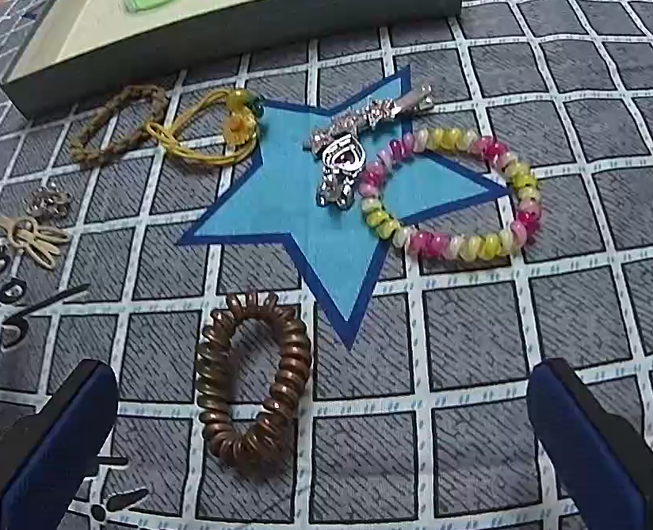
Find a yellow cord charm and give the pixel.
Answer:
(214,127)

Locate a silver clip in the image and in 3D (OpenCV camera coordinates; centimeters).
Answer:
[350,153], at (1.0, -4.8, 20.4)

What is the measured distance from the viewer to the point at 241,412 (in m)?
0.165

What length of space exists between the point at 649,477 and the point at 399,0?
0.244m

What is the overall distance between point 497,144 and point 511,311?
71mm

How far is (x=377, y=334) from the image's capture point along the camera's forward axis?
169 mm

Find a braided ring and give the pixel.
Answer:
(119, 134)

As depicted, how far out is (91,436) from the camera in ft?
0.302

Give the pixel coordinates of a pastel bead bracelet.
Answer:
(452, 191)

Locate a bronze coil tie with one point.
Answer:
(254, 390)

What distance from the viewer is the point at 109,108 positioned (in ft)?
0.820

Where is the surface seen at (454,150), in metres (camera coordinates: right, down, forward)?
(0.055, -0.048, 0.199)

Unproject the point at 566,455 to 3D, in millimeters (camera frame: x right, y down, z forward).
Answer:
(50, 41, 88)

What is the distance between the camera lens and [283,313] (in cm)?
17.1

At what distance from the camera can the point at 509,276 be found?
16.9cm

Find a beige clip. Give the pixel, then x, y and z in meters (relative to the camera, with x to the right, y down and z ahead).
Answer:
[32,235], at (-0.153, -0.013, 0.221)

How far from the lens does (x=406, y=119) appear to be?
212 mm

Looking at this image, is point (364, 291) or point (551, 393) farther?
point (364, 291)

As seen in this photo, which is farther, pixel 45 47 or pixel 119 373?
pixel 45 47

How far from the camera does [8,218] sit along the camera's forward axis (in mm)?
234

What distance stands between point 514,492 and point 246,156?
6.99 inches

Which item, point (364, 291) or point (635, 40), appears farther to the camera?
point (635, 40)
